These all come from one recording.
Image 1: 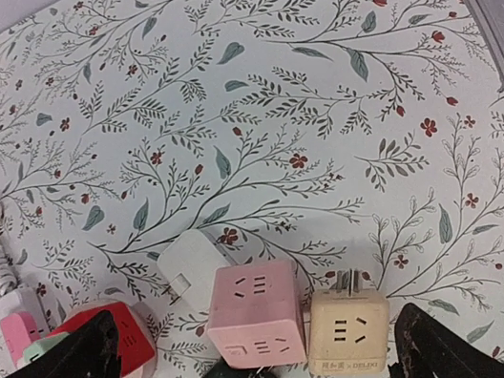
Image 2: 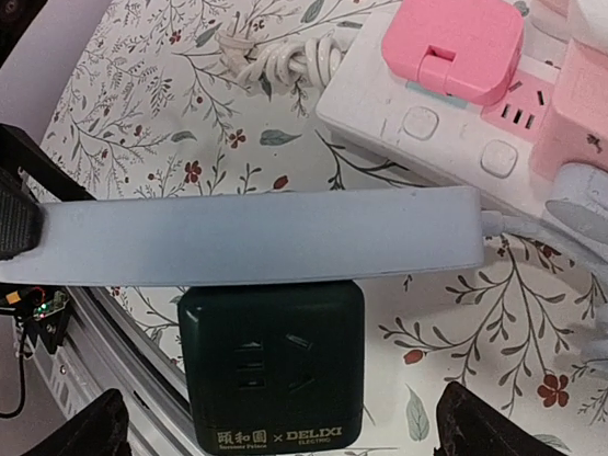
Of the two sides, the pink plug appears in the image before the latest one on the left.
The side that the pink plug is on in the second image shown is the right.
